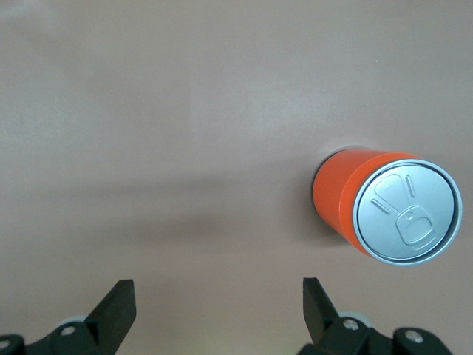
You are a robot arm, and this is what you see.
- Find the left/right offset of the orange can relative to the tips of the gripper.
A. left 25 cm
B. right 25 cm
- B
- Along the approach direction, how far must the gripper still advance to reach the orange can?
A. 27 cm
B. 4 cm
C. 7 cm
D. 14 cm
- A
